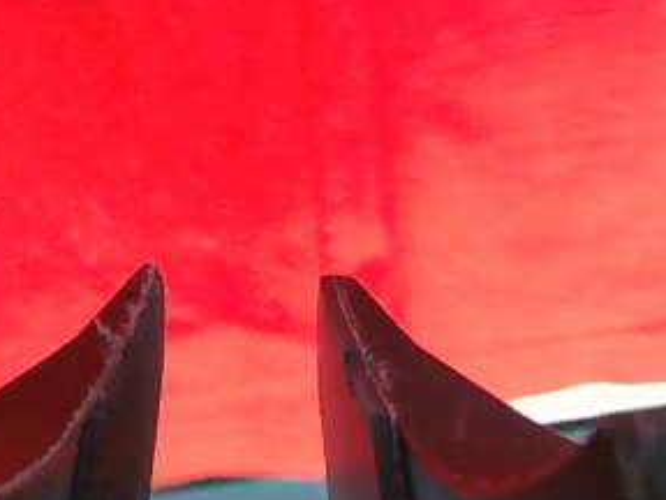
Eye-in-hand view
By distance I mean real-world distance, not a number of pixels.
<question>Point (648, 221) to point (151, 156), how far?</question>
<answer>4.1in.</answer>
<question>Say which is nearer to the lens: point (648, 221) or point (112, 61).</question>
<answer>Point (112, 61).</answer>
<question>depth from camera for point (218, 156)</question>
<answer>6.6in.</answer>
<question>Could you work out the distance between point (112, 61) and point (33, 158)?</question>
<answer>1.0in.</answer>
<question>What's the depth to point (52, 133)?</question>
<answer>6.3in.</answer>
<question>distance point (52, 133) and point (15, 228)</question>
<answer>0.9in.</answer>
